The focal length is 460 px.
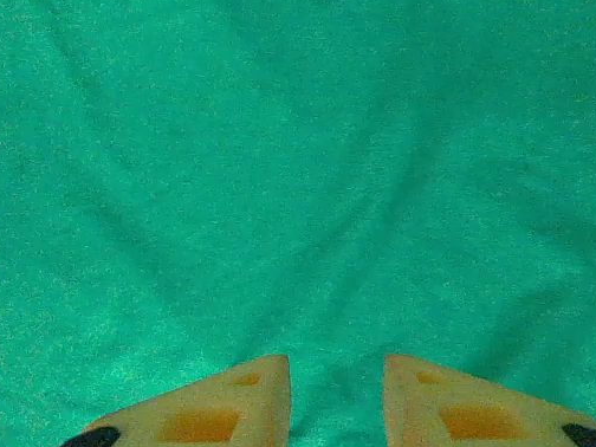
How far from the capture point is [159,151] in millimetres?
275

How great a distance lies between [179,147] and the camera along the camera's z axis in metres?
0.27

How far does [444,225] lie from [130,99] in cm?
19.6

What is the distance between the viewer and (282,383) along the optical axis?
0.08 meters

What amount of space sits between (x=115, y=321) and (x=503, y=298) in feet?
0.74

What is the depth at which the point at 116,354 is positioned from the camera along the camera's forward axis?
0.30 m

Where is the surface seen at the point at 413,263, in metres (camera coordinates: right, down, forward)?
(0.055, 0.019, 0.219)

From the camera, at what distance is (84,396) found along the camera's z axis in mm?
311

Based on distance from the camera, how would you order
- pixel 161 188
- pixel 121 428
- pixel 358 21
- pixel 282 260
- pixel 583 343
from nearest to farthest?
pixel 121 428, pixel 583 343, pixel 358 21, pixel 282 260, pixel 161 188

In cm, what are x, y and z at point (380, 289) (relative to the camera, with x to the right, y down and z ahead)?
(4.0, 3.2, 22.6)

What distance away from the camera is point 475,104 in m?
0.20

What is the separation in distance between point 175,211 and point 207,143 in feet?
0.14

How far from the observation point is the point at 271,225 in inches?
9.77

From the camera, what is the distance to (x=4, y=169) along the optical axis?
1.081ft

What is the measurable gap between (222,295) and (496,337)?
0.471 ft

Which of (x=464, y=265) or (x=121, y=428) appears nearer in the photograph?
(x=121, y=428)

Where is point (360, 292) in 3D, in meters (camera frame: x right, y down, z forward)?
(0.031, 0.034, 0.230)

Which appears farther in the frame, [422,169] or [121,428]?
[422,169]

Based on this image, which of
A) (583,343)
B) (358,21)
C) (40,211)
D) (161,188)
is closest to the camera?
(583,343)

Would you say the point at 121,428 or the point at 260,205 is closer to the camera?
the point at 121,428

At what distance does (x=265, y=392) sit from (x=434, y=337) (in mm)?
160

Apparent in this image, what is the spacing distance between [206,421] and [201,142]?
20.7cm

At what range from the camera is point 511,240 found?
200mm
